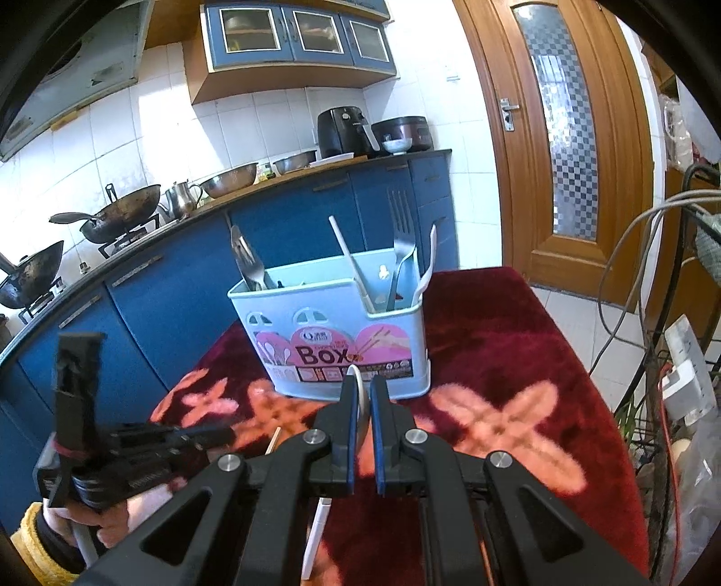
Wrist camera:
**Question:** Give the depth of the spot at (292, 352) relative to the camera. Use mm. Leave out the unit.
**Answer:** 275

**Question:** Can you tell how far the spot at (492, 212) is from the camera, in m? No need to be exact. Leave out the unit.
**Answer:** 1.36

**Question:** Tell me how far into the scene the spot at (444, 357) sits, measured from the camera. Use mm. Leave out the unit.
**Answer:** 322

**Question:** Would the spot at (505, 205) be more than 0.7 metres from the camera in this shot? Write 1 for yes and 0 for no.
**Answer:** 1

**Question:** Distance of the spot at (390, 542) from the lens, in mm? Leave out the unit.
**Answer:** 148

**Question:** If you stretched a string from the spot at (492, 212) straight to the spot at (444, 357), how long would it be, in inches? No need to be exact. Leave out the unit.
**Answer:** 54

